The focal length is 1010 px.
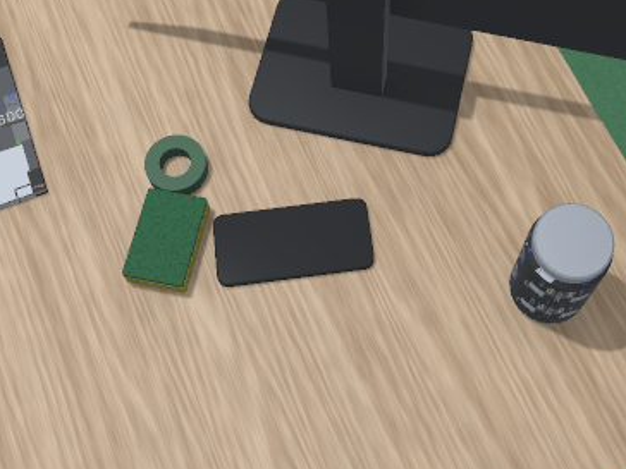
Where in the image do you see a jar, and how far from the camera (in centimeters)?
(561, 263), 85.3 centimeters

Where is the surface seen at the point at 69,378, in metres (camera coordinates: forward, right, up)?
(0.983, -0.229, -0.136)

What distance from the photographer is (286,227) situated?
101.7 cm

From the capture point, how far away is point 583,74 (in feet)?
6.565

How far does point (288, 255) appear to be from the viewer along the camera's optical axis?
1.007 meters

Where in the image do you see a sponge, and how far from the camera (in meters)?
[165,241], 0.999 meters

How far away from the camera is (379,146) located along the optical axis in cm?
104.9

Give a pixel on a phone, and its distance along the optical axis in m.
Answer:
[293,243], 1.011 m

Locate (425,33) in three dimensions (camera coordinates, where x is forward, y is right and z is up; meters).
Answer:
(1.086, 0.123, 0.220)

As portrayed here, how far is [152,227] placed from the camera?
3.296ft

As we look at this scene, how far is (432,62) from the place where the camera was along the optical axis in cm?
107.3

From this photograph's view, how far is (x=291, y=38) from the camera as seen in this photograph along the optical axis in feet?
3.579

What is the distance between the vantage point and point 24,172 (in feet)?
3.441
